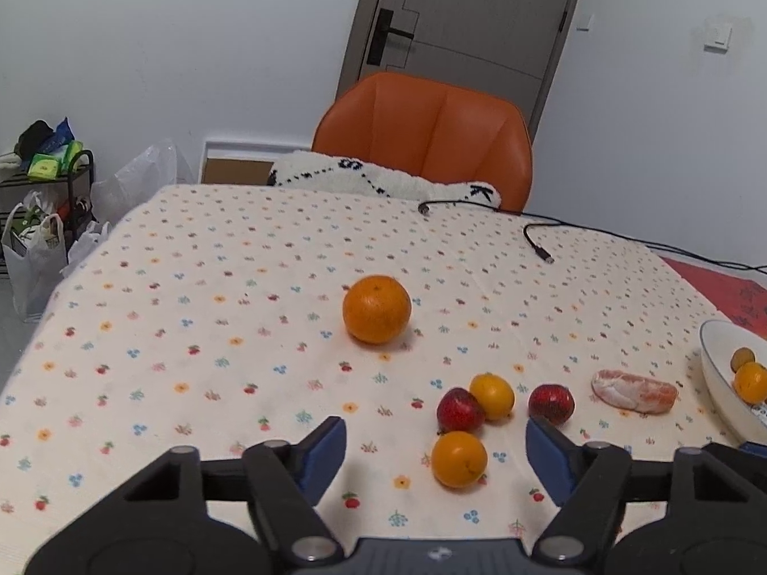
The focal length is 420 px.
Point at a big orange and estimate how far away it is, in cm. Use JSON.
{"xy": [378, 310], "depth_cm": 24.2}
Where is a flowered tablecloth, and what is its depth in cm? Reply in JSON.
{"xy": [216, 297], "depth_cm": 25.5}
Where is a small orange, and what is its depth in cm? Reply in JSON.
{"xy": [460, 458], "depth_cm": 17.8}
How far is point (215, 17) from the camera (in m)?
1.086
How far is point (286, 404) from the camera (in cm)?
20.1
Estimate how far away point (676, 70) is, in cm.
101.0
